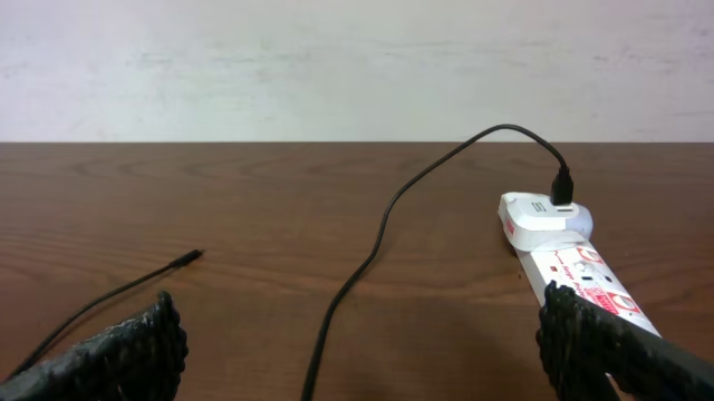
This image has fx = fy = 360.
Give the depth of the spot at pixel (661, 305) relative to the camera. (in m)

~0.295 m

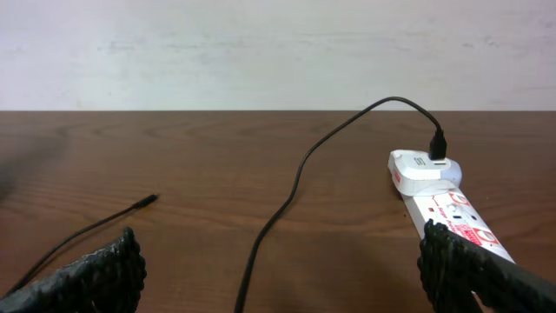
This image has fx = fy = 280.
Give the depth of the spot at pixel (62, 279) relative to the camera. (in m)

~0.067 m

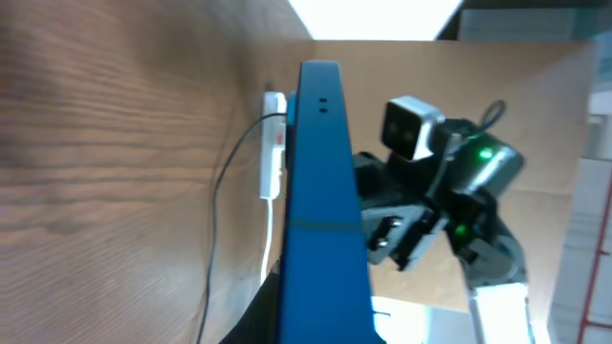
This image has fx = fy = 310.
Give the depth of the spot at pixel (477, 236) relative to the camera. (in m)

~0.304 m

